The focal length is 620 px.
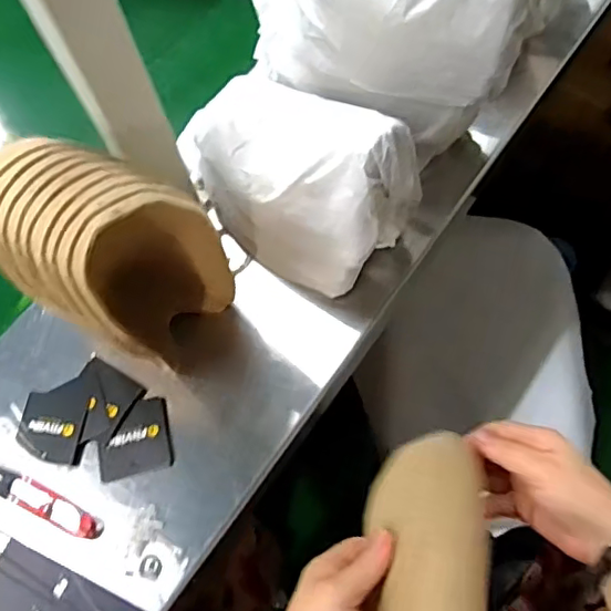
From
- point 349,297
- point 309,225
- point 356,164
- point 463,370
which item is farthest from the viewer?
point 463,370

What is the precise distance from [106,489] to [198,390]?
0.093m

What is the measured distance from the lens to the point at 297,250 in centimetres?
45.4

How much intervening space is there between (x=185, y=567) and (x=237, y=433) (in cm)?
9.4

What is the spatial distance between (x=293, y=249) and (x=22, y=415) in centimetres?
23.6

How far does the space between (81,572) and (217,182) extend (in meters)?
0.292

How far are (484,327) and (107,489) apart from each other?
1.479ft

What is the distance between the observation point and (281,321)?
0.770m

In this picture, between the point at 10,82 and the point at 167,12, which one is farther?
the point at 10,82

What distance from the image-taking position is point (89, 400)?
457mm

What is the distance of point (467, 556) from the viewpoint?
416mm

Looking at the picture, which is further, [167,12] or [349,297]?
[167,12]

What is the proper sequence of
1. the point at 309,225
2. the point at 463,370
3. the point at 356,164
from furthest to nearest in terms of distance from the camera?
the point at 463,370 > the point at 309,225 > the point at 356,164

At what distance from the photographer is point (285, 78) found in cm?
51.4

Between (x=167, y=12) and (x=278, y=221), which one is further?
(x=167, y=12)

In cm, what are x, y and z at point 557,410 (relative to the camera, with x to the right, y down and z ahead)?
(27.2, 11.3, 67.2)

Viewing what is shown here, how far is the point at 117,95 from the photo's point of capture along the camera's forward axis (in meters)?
0.368

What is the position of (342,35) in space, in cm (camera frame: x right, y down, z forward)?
(2.6, -18.8, 43.4)

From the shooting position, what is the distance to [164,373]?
468 mm

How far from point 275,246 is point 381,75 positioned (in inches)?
5.60

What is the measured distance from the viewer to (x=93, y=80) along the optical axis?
1.153 ft

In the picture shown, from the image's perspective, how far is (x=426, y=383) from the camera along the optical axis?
707 mm

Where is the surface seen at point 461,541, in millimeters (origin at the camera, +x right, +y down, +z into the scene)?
(105, 160, 421)
